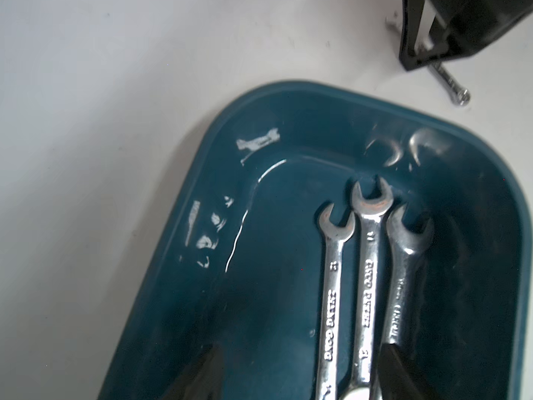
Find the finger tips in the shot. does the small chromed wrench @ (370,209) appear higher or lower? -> higher
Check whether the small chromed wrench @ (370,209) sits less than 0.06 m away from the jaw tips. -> no
